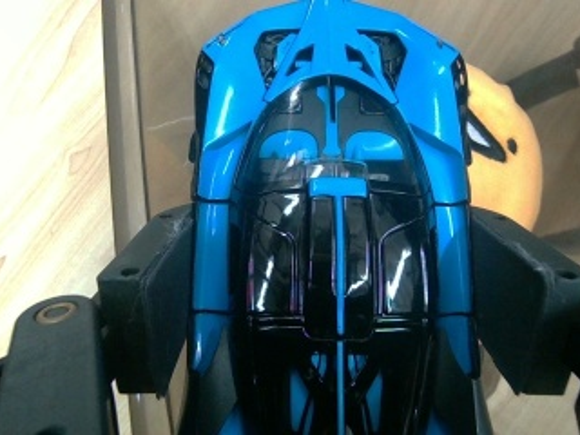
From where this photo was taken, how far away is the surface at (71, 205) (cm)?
24.5 cm
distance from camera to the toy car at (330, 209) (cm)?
8.1 cm
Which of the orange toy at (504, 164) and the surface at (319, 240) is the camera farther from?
the orange toy at (504, 164)
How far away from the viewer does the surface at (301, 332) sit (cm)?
7.9 cm
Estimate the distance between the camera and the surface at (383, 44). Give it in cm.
9.3 cm
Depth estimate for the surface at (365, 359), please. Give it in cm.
7.8 cm
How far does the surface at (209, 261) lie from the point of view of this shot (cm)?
8.5 cm
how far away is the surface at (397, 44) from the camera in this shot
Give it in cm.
9.3 cm
